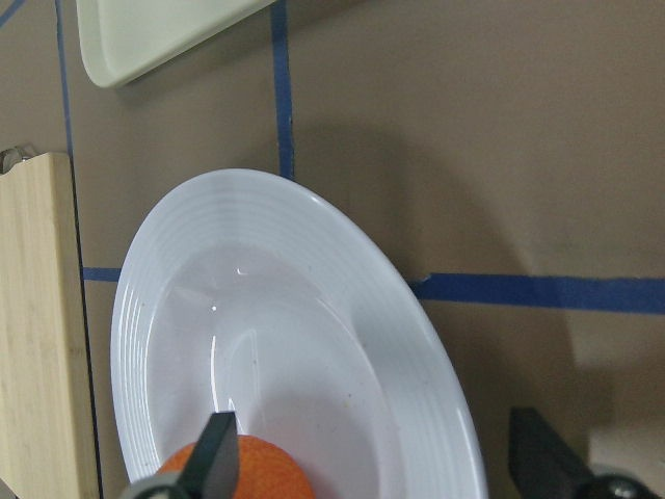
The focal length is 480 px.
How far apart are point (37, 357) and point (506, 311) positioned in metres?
0.411

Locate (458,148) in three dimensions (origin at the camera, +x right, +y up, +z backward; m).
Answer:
(0.042, 0.034, -0.163)

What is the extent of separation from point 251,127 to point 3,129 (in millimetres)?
381

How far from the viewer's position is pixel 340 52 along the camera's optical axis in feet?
0.635

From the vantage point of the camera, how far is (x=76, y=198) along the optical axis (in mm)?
377

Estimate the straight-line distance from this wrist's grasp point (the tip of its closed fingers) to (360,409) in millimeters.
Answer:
33

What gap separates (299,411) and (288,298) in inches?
2.07

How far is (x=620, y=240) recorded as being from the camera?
0.439ft

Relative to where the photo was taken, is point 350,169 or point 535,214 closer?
point 535,214

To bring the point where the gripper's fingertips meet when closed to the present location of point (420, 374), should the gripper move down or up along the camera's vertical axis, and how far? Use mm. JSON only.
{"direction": "up", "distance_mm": 21}

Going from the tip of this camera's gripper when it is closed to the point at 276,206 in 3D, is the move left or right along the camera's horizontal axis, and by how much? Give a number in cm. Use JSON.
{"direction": "left", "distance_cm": 3.3}

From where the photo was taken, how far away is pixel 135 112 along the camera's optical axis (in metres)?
0.303

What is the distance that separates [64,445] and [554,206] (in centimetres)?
41.0

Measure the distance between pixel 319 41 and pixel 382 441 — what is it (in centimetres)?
16.2

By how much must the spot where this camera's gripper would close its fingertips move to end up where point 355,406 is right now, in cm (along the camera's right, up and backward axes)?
(-0.3, -0.6, -3.4)

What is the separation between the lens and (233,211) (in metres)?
0.194

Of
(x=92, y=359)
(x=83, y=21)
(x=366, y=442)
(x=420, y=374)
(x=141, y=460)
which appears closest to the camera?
(x=420, y=374)

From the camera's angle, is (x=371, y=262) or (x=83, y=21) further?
(x=83, y=21)

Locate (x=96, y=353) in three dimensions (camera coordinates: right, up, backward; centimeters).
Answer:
(-18.4, -8.1, -37.2)

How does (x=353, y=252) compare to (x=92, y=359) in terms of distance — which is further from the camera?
(x=92, y=359)

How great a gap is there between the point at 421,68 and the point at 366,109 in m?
0.027

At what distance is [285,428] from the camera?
0.223 m

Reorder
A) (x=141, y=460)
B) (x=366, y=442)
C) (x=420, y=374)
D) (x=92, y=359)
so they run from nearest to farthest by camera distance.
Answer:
(x=420, y=374), (x=366, y=442), (x=141, y=460), (x=92, y=359)

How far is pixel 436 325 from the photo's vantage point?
0.173m

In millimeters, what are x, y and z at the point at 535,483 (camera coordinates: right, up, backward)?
(53, -62, -128)

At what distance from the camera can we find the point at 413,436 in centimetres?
14.7

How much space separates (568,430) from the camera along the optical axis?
0.146 m
